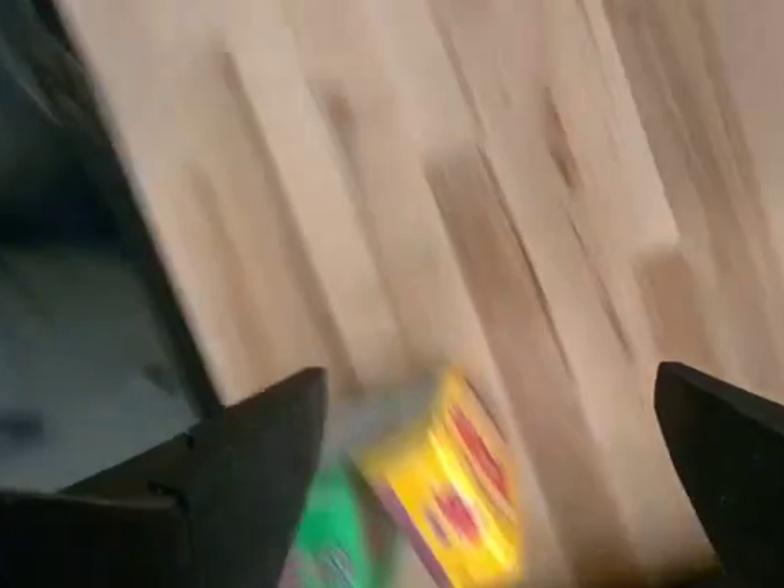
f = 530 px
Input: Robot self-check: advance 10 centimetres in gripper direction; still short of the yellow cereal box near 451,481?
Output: No.
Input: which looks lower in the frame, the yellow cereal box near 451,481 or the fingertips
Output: The yellow cereal box near 451,481.
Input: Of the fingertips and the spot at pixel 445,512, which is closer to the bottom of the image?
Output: The spot at pixel 445,512.
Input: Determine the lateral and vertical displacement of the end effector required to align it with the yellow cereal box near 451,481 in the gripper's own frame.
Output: Left 0.8 centimetres / down 9.8 centimetres.
